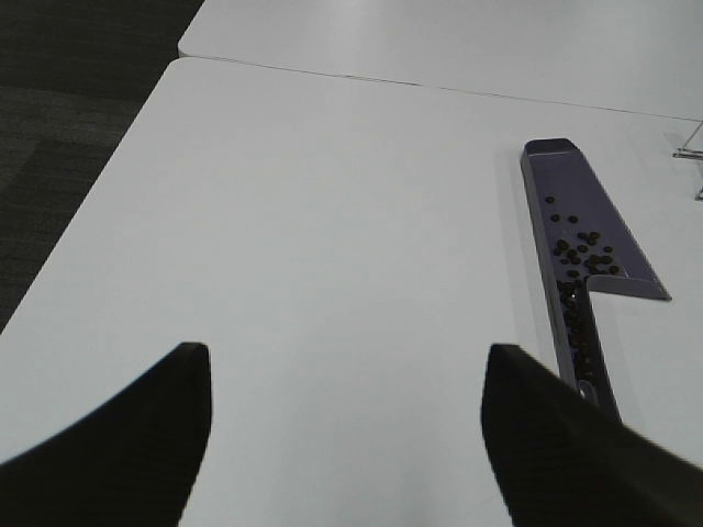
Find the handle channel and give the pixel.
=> (577, 323)
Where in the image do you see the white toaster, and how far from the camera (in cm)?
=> white toaster not visible
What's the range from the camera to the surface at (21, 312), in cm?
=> 41.3
